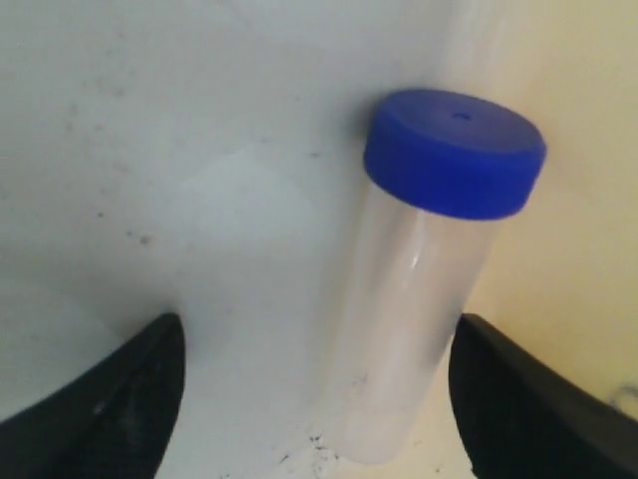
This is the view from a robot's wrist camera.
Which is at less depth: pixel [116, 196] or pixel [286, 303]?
pixel [116, 196]
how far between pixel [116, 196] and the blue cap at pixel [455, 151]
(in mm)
60 mm
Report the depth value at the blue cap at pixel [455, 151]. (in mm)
84 mm
